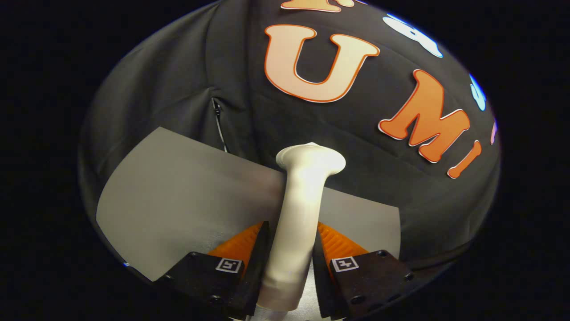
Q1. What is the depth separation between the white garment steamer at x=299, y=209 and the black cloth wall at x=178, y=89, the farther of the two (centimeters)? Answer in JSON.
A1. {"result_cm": 23.2}

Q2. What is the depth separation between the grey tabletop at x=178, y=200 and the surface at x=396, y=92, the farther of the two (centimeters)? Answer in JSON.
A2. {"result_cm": 15.4}

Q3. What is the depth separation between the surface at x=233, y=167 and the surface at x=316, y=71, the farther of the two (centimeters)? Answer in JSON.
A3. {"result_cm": 14.1}

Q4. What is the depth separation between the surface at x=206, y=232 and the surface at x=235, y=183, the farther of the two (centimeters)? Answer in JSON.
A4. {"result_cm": 5.3}

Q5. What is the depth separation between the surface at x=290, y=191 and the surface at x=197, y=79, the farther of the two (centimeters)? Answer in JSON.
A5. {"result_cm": 26.3}

